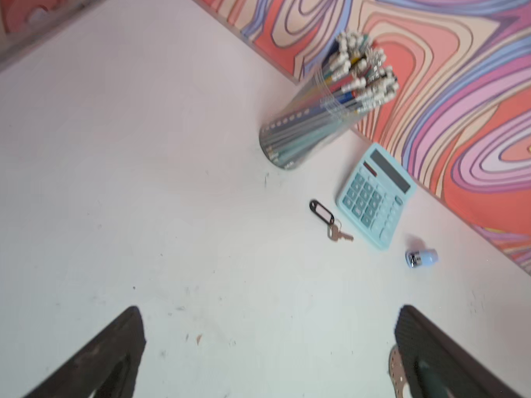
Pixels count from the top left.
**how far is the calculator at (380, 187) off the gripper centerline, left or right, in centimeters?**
right: 19.9 cm

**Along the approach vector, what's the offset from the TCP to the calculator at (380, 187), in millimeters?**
~344 mm

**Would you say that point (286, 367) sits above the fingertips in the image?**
no

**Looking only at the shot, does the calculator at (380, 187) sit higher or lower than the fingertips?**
higher

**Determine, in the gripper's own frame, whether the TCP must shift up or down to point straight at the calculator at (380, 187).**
down

